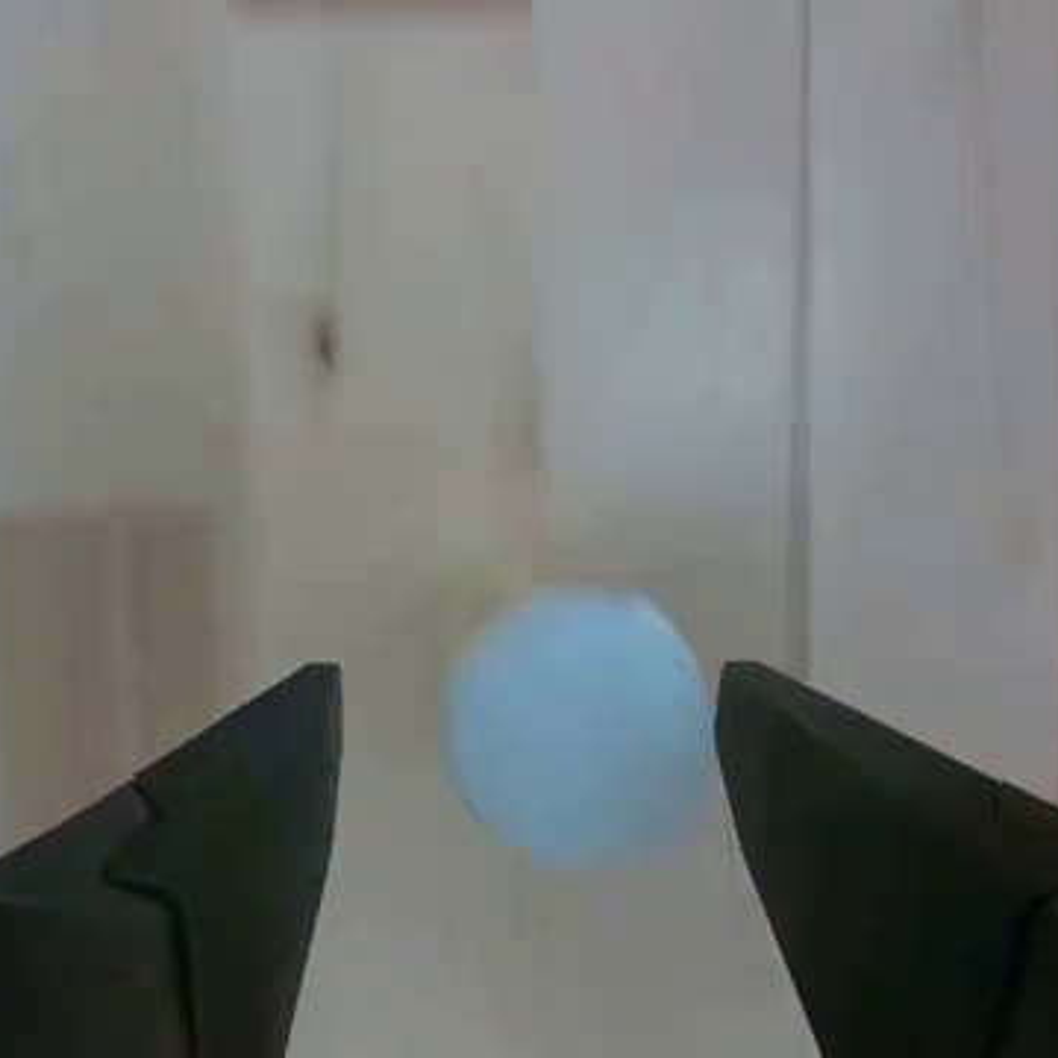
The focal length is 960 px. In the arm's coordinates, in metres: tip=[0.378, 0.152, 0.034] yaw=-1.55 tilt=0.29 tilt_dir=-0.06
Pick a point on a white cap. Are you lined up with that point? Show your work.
White cap: at (580, 727)
Going straight down, the gripper lands at: (535, 699)
Gap right in the picture ≈ 0.004 m
Gap up in the picture ≈ -0.001 m
Picture right, in the arm's axes = (cos(yaw), sin(yaw)) = (cos(-1.55), sin(-1.55)) = (0.021, -1.000)
Picture up, in the arm's axes = (-sin(yaw), cos(yaw)) = (1.000, 0.021)
Move = gap right × picture right + gap up × picture up = 0.004 × (0.021, -1.000) + (-0.001) × (1.000, 0.021) = (-0.001, -0.004) m
Goal = tip + move = (0.378, 0.152) + (-0.001, -0.004) = (0.377, 0.148) m
Distance to move = √((-0.001)² + (-0.004)²) = 0.004 m
Lined up (within 0.02 m)? 0.004 < 0.02, so yes
